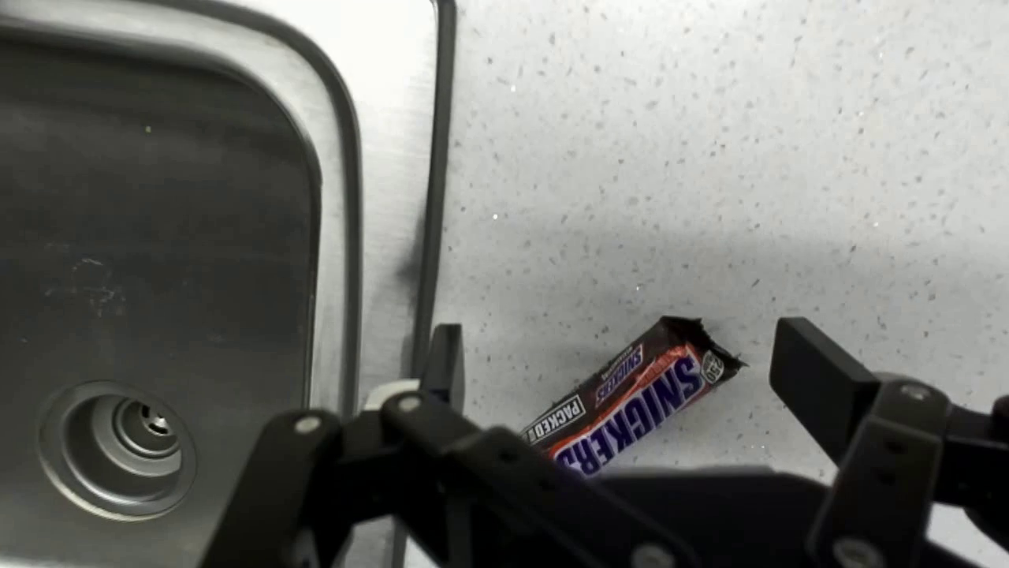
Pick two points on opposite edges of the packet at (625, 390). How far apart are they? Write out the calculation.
Real size ≈ 3.2 cm
Endpoints: (605, 365), (656, 428)
Size in the image = √((656 - 605)² + (428 - 365)²) = 81 px
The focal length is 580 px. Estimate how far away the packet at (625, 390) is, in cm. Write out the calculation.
Depth = focal length × real size / size in the image = 580 × 3.2 / 81 = 22.9 cm
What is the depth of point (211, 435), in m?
0.415
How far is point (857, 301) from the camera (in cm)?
23.9
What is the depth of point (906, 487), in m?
0.081
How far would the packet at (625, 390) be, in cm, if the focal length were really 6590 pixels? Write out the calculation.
Depth = focal length × real size / size in the image = 6590 × 3.2 / 81 = 260.3 cm
